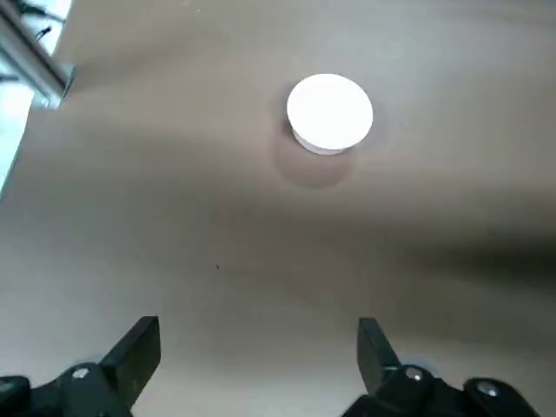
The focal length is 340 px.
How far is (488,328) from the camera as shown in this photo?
45.4 cm

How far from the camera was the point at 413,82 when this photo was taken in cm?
55.2

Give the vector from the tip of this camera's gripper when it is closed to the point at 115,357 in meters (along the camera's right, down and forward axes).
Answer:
(-0.045, -0.004, -0.048)

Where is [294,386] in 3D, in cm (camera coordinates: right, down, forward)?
(1.8, 21.5, 41.7)

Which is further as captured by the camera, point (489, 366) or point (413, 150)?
point (413, 150)

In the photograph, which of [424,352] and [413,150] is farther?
[413,150]

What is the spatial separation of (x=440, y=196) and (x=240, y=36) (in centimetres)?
40.7

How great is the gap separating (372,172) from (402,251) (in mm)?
124

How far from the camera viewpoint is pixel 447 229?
488 millimetres

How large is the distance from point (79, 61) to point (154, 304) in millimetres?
390

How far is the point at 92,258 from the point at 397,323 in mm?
411

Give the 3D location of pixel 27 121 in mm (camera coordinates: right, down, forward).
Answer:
(-363, -133, 481)

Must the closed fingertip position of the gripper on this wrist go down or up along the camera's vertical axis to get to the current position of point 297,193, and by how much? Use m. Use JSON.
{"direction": "up", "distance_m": 0.079}

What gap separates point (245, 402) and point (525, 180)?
521mm

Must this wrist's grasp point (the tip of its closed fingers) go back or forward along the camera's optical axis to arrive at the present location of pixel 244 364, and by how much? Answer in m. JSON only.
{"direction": "forward", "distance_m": 0.264}

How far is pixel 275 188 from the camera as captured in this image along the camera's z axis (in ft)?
1.590

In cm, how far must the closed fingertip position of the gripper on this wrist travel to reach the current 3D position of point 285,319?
29.5

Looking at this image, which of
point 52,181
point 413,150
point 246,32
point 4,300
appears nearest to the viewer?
point 4,300

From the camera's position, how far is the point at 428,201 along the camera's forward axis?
498 mm

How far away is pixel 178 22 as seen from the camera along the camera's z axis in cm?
54.8

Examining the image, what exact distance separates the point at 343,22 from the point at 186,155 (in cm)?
35.7

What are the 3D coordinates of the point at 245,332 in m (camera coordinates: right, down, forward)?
(-0.044, 0.152, 0.430)

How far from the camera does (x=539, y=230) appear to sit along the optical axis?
498 millimetres

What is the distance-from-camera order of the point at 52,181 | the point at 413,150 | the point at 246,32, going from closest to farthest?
the point at 52,181 < the point at 413,150 < the point at 246,32

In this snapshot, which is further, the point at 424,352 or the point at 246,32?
the point at 246,32

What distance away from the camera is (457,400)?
0.302ft

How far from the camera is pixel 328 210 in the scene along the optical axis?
482mm
